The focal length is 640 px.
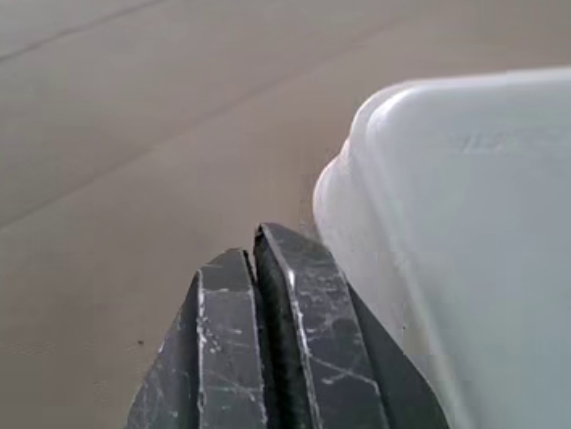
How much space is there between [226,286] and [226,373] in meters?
0.015

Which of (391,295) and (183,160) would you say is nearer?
(391,295)

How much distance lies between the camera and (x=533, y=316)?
0.105 metres

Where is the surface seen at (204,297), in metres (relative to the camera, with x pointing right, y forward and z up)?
(-0.010, 0.075, -0.010)

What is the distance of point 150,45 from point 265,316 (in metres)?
0.105

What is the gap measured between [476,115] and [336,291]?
0.222 ft

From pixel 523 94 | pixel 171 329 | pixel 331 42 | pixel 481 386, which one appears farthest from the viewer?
pixel 331 42

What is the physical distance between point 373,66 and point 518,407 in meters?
0.105

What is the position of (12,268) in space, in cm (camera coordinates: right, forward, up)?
(-5.3, 11.7, -1.0)

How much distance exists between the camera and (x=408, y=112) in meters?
0.126

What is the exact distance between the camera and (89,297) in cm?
11.7

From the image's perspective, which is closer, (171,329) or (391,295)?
(171,329)

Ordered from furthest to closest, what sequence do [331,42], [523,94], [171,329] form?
[331,42] > [523,94] > [171,329]

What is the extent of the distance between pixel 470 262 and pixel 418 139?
2.6cm

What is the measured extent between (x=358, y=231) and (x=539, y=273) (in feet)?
0.098

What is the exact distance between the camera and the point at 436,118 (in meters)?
0.127

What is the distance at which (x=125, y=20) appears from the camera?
0.162m

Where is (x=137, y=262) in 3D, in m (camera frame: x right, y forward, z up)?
(-0.029, 0.124, -0.009)

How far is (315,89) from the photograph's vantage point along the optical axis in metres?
0.165

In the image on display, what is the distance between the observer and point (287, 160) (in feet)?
0.491

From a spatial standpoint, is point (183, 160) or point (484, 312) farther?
point (183, 160)

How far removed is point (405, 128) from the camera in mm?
123

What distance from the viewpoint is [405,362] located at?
0.071 metres
